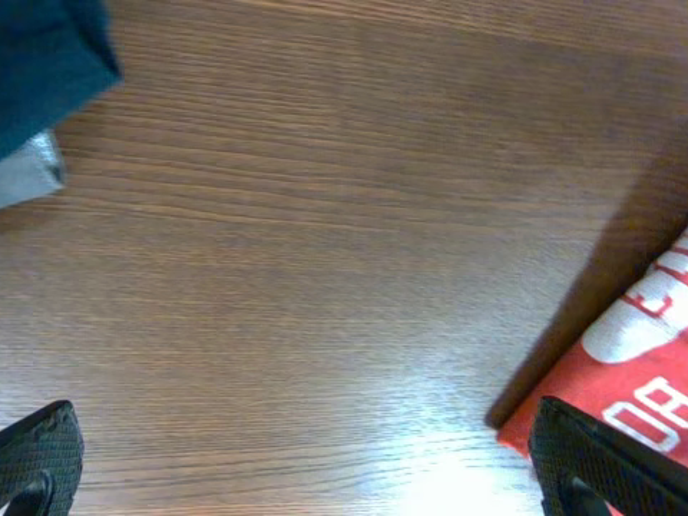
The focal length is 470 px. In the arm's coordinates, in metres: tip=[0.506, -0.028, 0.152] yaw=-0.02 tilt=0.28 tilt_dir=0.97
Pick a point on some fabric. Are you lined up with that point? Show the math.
Fabric: at (662, 370)
Where the gripper would land: (261, 254)
Offset right in the picture ≈ 0.227 m
Offset up in the picture ≈ -0.064 m
Picture right, in the arm's axes = (cos(yaw), sin(yaw)) = (cos(-0.02), sin(-0.02)) = (1.000, -0.020)
Picture up, in the arm's axes = (-sin(yaw), cos(yaw)) = (0.020, 1.000)
Move = offset right × picture right + offset up × picture up = 0.227 × (1.000, -0.020) + (-0.064) × (0.020, 1.000) = (0.226, -0.069) m
Goal = tip + move = (0.506, -0.028) + (0.226, -0.069) = (0.732, -0.097) m
Length of the move = √(0.226² + (-0.069)²) = 0.236 m
Lined up (within 0.02 m)? 0.236 ≥ 0.02, so no
